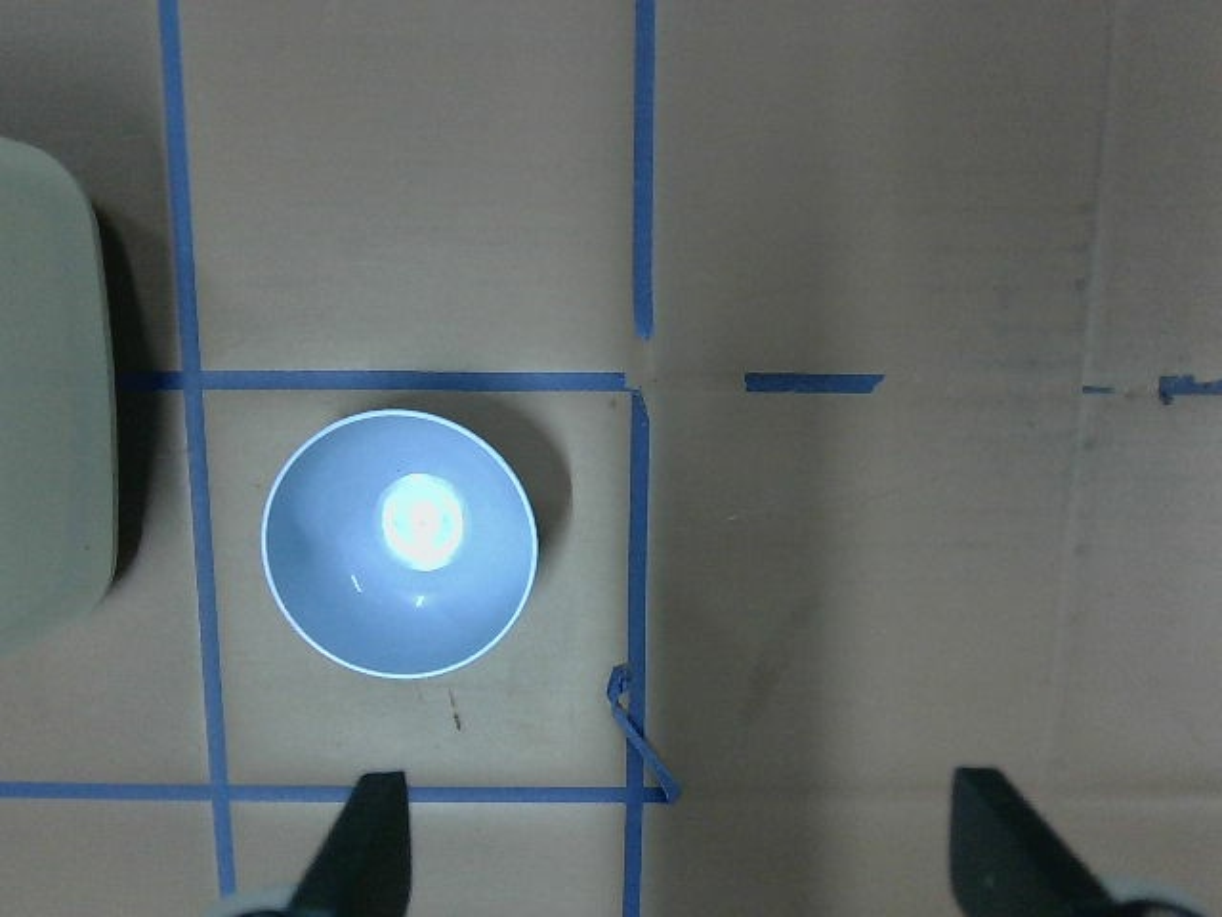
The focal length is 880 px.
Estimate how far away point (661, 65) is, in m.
0.447
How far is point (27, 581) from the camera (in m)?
0.399
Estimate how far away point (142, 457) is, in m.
0.481
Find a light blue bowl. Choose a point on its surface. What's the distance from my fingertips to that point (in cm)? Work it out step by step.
Where the fingertips would meet: pixel (684, 779), depth: about 16.0 cm
Light blue bowl: pixel (398, 545), depth: about 49.0 cm
Ahead = object depth - fingertip depth = 49.0 - 16.0 = 33.0 cm
Right of the fingertips: about -13.4 cm
Down from the fingertips: about -1.0 cm
Straight-line distance = sqrt(ahead^2 + right^2 + down^2) = sqrt(33.0^2 + (-13.4)^2 + (-1.0)^2) = 35.6 cm
